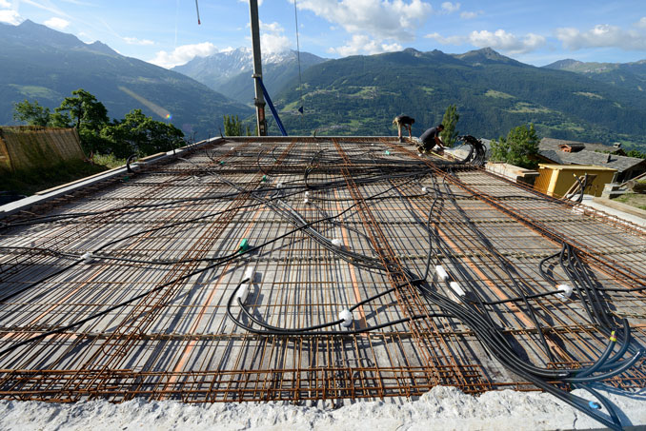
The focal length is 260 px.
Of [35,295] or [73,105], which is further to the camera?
[73,105]

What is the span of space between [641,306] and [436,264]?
278cm

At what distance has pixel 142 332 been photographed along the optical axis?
3301 millimetres

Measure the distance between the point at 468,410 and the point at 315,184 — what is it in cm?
686

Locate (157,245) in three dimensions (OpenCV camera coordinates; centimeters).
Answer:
(-332, 61, 525)

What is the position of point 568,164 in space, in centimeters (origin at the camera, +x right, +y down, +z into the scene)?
(4421, -927, 4712)

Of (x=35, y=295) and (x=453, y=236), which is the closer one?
(x=35, y=295)

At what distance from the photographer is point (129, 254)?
4.96 m

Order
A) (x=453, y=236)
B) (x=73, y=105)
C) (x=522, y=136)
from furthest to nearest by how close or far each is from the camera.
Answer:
(x=522, y=136)
(x=73, y=105)
(x=453, y=236)

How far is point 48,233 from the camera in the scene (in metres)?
5.64

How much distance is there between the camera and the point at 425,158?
37.5 ft

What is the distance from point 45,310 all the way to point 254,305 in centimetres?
294

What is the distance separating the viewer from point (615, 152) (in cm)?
5284

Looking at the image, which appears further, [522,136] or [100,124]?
[522,136]

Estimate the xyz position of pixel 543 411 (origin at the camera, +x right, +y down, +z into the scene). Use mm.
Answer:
(1939, 1725, 2299)

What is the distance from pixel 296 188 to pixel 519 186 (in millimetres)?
7269

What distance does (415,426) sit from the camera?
2.18 meters

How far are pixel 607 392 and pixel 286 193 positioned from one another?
6916mm

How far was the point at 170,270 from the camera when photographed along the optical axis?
14.8 ft

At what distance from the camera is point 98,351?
3.02 m

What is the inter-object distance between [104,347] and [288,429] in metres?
2.51

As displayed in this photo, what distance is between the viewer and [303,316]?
3.61 metres

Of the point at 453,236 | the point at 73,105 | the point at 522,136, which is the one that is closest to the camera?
the point at 453,236
